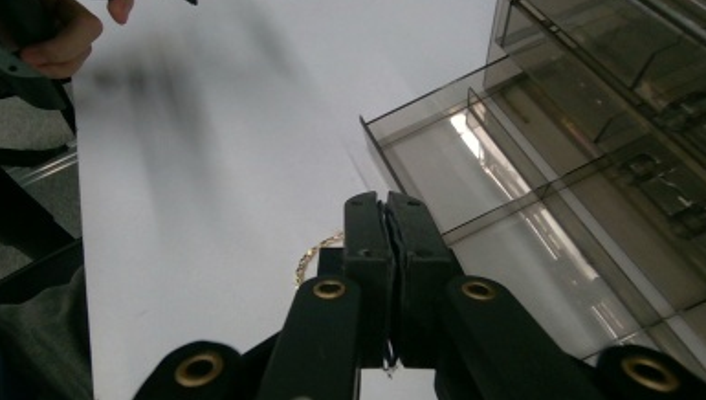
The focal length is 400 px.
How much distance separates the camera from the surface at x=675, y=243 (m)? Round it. 0.16 meters.
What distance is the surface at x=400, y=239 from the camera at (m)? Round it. 0.08 meters.
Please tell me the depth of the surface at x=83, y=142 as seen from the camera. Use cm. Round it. 29 centimeters.
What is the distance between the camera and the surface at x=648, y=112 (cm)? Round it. 15 centimeters.
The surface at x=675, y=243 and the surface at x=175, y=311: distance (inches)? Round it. 9 inches.
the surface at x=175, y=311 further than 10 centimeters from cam Yes.
